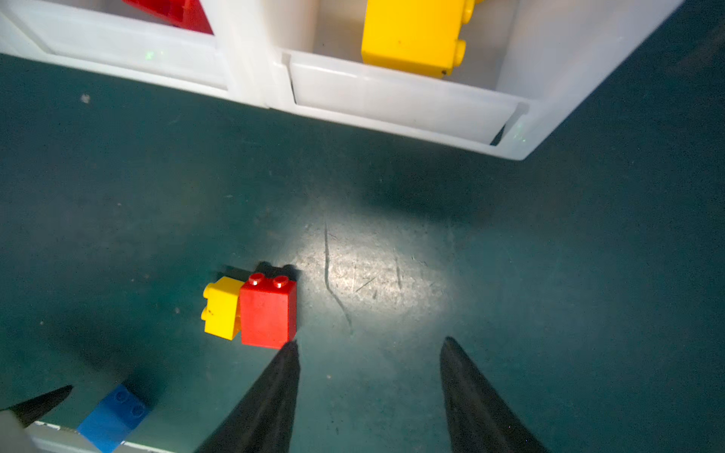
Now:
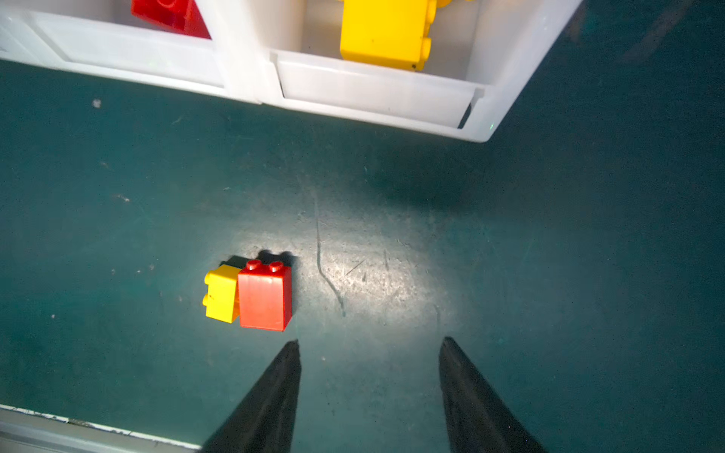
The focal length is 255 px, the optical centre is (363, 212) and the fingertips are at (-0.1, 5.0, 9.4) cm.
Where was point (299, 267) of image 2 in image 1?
[305, 282]
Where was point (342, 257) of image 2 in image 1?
[352, 272]
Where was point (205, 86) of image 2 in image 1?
[206, 87]
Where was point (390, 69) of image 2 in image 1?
[419, 77]
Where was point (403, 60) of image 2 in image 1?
[433, 65]
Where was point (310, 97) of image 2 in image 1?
[325, 104]
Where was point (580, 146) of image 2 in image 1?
[618, 165]
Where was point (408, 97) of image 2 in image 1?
[437, 109]
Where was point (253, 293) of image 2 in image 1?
[256, 309]
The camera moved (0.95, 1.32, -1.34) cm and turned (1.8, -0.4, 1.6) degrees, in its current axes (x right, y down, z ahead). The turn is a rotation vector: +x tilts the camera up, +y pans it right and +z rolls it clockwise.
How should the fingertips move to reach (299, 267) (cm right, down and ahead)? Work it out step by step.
Match in image 1: (305, 282)
Lens distortion: small
Without the rotation = (305, 282) rotated by (-1.8, 0.4, -1.6) degrees = (308, 292)
Parallax in y = 292 − 267 = 25 px
Pixels from centre = 292 − 212 = 80 px
Depth = (focal length × move down − pixels from centre × move ahead) / parallax = (255 × 1.32 − 80 × (-1.34)) / 25 = (336.6 − (-107.2)) / 25 = 443.8 / 25 = 17.8 cm
Right of the camera ≈ -4.5 cm
Down from the camera ≈ 3.6 cm
From the fingertips = (right, down, depth) − fingertips = (-4.5, 3.6, 17.8) − (-0.1, 5.0, 9.4) = (-4.4, -1.4, 8.4) cm
Is that point where the fingertips would close? no
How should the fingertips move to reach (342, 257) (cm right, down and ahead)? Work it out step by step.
Match in image 1: (352, 272)
Lens distortion: small
Without the rotation = (352, 272) rotated by (-1.8, 0.4, -1.6) degrees = (356, 281)
Parallax in y = 281 − 257 = 24 px
Pixels from centre = 281 − 212 = 69 px
Depth = (focal length × move down − pixels from centre × move ahead) / parallax = (255 × 1.32 − 69 × (-1.34)) / 24 = (336.6 − (-92.46)) / 24 = 429.06 / 24 = 17.9 cm
Right of the camera ≈ -1.5 cm
Down from the camera ≈ 3.0 cm
From the fingertips = (right, down, depth) − fingertips = (-1.5, 3.0, 17.9) − (-0.1, 5.0, 9.4) = (-1.4, -2.0, 8.5) cm
Is that point where the fingertips would close? no
